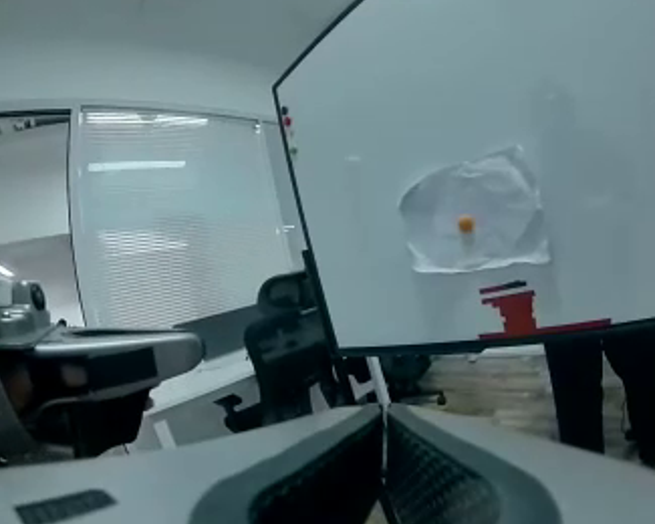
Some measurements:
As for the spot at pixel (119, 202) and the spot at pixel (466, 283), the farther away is the spot at pixel (119, 202).
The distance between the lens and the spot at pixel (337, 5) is 266 centimetres.
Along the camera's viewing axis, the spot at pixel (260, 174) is 240 centimetres out.
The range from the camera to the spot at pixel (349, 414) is 10 centimetres.
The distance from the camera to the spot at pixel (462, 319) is 58 centimetres.
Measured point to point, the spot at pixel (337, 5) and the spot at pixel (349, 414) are 377 centimetres apart.
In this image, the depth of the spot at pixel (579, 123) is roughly 36 centimetres.
